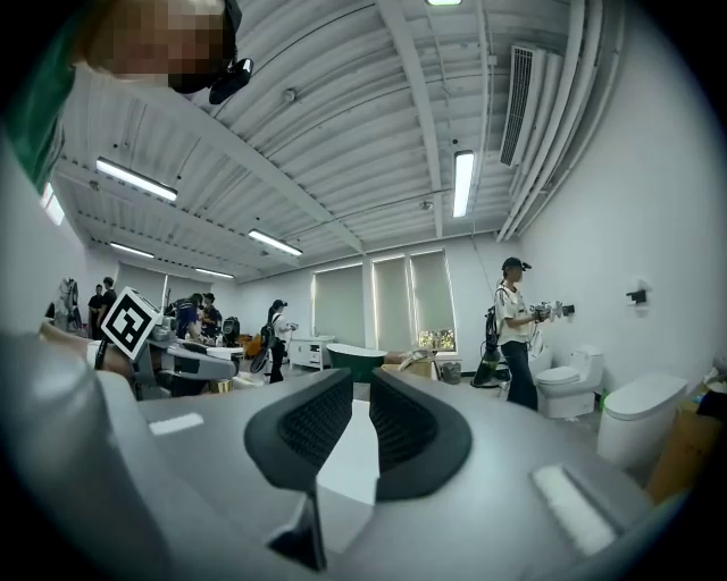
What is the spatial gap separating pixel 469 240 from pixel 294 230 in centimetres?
397.4

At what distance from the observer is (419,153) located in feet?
6.030

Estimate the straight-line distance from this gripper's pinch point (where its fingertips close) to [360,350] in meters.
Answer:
3.789

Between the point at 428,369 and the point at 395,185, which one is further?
the point at 395,185

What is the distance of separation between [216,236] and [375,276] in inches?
158.25

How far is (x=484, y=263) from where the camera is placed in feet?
10.709

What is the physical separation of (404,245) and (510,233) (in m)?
2.413

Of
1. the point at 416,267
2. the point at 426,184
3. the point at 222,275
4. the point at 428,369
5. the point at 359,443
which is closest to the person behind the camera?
the point at 359,443

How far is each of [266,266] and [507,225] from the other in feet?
21.034

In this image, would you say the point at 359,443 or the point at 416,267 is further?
the point at 416,267

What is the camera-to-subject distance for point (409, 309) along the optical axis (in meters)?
3.787

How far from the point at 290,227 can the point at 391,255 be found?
2.471 metres

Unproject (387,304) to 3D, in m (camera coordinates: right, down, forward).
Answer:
(0.645, 0.469, 4.033)

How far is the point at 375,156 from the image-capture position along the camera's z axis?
1900mm

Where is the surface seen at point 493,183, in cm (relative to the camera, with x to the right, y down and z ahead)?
(218.7, -168.0, 216.4)

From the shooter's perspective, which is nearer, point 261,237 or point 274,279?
point 261,237

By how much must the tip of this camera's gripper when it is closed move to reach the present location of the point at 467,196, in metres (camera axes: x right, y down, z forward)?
(1.534, -1.318, 1.965)

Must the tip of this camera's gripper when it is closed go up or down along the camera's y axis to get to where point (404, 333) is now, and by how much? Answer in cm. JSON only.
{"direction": "down", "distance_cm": 102.8}

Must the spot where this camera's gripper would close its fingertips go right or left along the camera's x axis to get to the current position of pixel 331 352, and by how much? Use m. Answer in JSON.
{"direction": "left", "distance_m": 0.639}

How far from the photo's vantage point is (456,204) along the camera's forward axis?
2.285 meters

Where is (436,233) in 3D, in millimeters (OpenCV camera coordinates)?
(1671, -1142, 3514)

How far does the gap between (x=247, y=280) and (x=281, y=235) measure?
2570 millimetres

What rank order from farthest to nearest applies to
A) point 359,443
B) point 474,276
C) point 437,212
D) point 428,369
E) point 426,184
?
point 474,276
point 437,212
point 426,184
point 428,369
point 359,443

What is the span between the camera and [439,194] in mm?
2267

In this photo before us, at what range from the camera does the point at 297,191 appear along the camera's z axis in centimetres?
226.2

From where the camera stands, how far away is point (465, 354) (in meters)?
3.035

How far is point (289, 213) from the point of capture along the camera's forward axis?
2.974 meters
